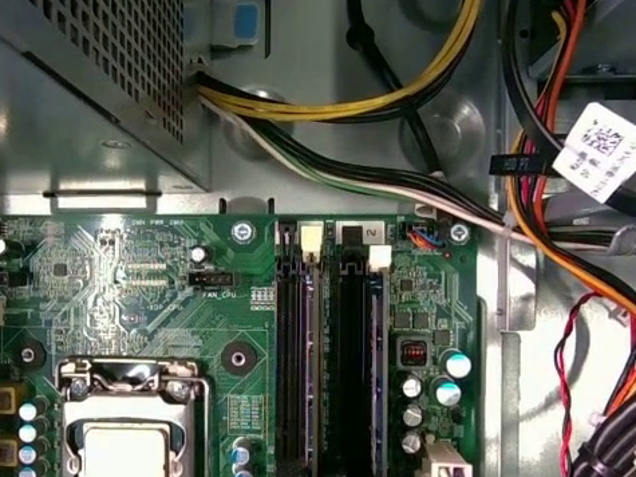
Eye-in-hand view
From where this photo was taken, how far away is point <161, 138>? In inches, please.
About 5.1 in
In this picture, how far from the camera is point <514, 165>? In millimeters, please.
About 155 mm
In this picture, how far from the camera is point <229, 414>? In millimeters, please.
About 176 mm
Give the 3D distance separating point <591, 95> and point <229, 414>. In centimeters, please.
About 16.4 cm
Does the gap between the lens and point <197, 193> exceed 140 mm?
Yes
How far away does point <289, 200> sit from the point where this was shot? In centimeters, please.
About 18.9 cm
